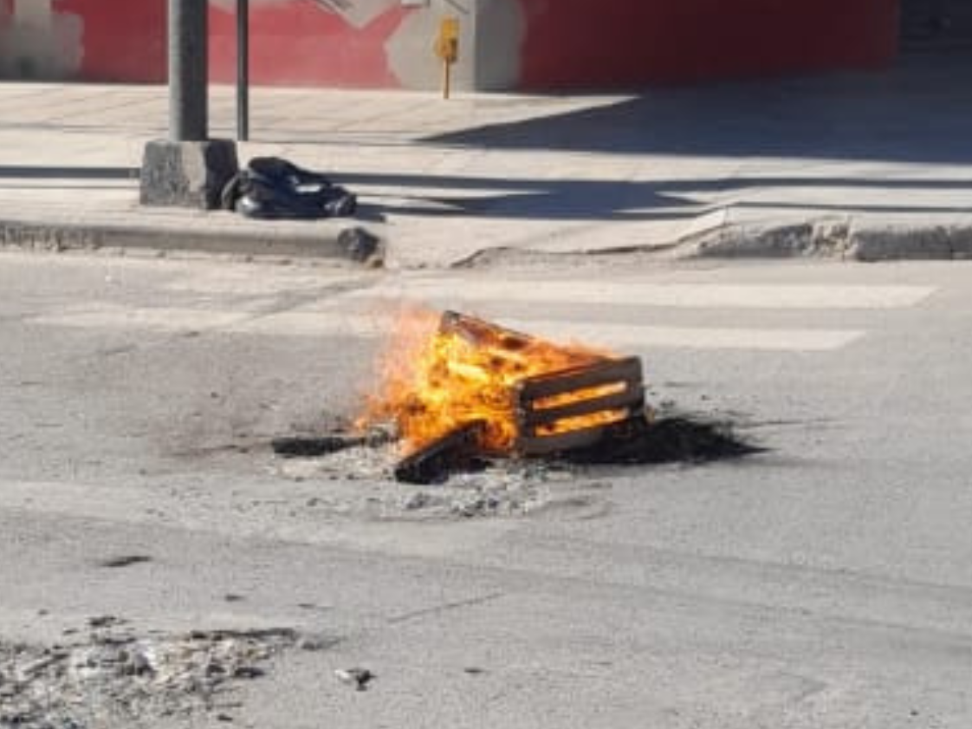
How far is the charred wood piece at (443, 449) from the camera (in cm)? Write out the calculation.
Endpoints: (393, 476), (483, 433)
Actual span ≈ 35.1 cm
Span in the image = sqrt((483 - 393)^2 + (476 - 433)^2) = 100 px
Focal length ≈ 2480 px
Depth = focal length * actual span / span in the image = 2480 * 35.1 / 100 = 870.5 cm
